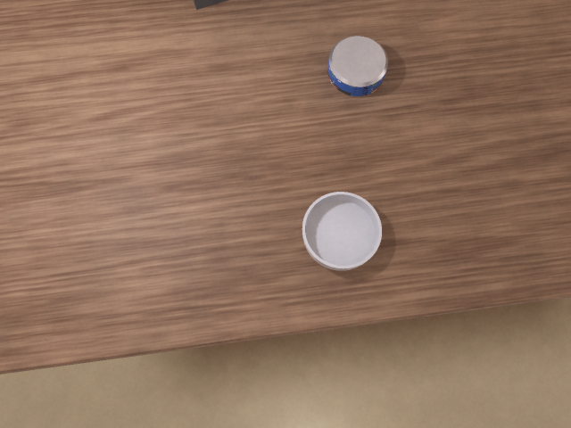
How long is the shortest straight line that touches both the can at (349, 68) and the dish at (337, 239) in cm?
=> 15.6 centimeters
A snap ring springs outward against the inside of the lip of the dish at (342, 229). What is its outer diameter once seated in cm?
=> 9.7 centimeters
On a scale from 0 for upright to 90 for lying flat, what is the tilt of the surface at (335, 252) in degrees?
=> 90 degrees
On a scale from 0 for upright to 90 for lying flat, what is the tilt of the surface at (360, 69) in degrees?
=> 90 degrees
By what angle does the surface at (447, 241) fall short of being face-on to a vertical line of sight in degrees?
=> 0 degrees
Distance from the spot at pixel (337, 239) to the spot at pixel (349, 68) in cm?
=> 24.5 centimeters
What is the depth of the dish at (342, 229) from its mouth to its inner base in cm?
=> 2.0 centimeters
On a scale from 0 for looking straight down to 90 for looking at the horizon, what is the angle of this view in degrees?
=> 17 degrees
